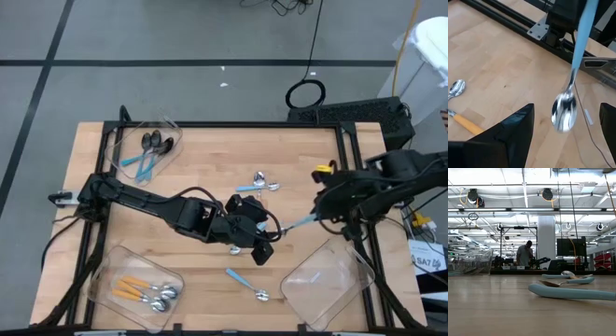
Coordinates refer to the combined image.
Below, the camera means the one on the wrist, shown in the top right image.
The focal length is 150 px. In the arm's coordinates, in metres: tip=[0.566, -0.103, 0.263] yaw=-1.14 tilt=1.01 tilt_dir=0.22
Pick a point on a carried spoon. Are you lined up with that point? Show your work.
Carried spoon: at (565, 109)
Where the gripper would land if lowered vertically: (517, 164)
Gap right in the picture ≈ 0.018 m
Gap up in the picture ≈ 0.023 m
Picture right, in the arm's axes = (cos(yaw), sin(yaw)) = (cos(-1.14), sin(-1.14)) = (0.418, -0.909)
Picture up, in the arm's axes = (-sin(yaw), cos(yaw)) = (0.909, 0.418)
Move = gap right × picture right + gap up × picture up = 0.018 × (0.418, -0.909) + 0.023 × (0.909, 0.418) = (0.028, -0.007) m
Target = tip + move = (0.566, -0.103) + (0.028, -0.007) = (0.594, -0.110) m
Length of the move = √(0.028² + (-0.007)²) = 0.029 m
Lined up (within 0.02 m)? 0.029 ≥ 0.02, so no
